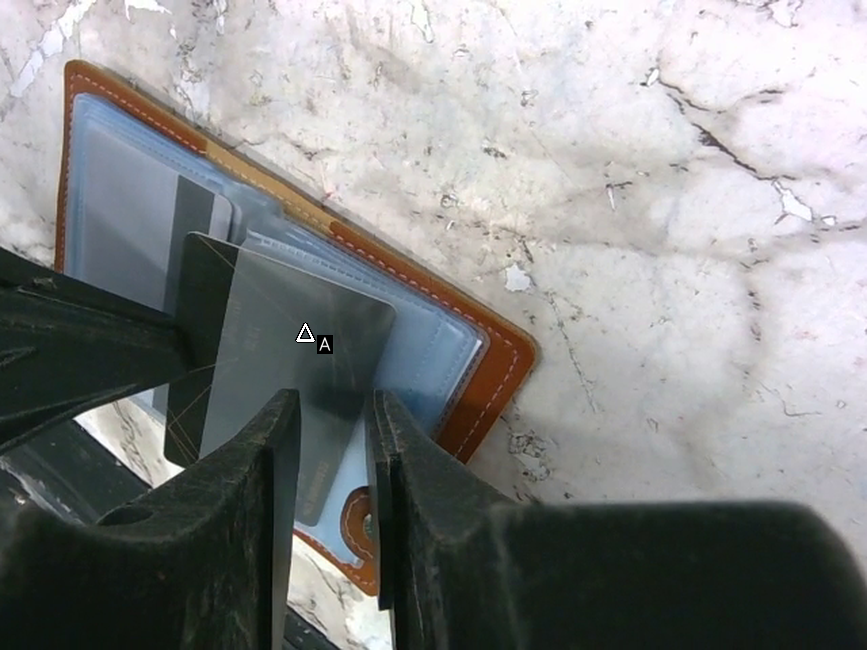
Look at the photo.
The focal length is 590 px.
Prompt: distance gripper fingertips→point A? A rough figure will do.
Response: ~0.02 meters

